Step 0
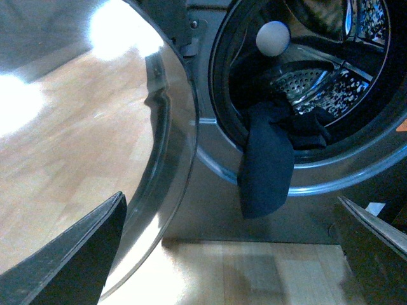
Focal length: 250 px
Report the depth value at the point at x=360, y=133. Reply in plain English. Seen from the camera, the point at x=360, y=133 lies at a depth of 20.6 inches.
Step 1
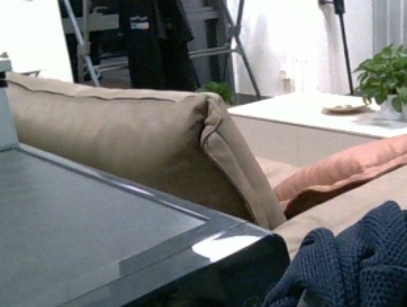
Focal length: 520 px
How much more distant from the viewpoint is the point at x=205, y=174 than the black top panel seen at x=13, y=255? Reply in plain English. Measured from the camera, the point at x=205, y=174 sits behind the black top panel seen at x=13, y=255 by 14.5 inches.
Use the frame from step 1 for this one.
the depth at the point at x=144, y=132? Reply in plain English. The estimated depth of the point at x=144, y=132 from the camera is 32.5 inches.
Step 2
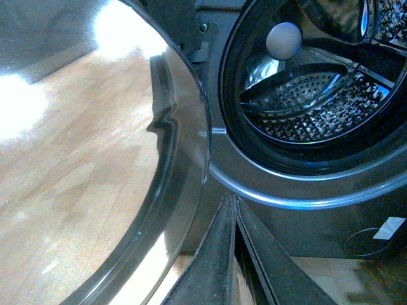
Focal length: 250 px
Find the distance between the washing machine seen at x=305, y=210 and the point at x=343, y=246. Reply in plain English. The direct distance between the washing machine seen at x=305, y=210 and the point at x=343, y=246 works out to 6.3 inches.
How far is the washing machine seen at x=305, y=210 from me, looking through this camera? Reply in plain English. From the viewpoint of this photo, the washing machine seen at x=305, y=210 is 22.6 inches away.
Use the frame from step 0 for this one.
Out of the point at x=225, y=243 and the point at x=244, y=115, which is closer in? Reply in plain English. From the camera's viewpoint, the closer of the point at x=225, y=243 and the point at x=244, y=115 is the point at x=244, y=115.
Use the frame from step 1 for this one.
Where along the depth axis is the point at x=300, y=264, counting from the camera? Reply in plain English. The camera is separated from the point at x=300, y=264 by 3.7 inches.
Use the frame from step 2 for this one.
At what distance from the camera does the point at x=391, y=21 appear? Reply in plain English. The depth of the point at x=391, y=21 is 24.7 inches.
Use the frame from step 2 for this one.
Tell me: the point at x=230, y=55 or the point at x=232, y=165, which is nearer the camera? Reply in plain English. Of the two, the point at x=230, y=55 and the point at x=232, y=165, the one nearest the camera is the point at x=230, y=55.
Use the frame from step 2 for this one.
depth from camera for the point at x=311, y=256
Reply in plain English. The camera depth at the point at x=311, y=256 is 25.7 inches.
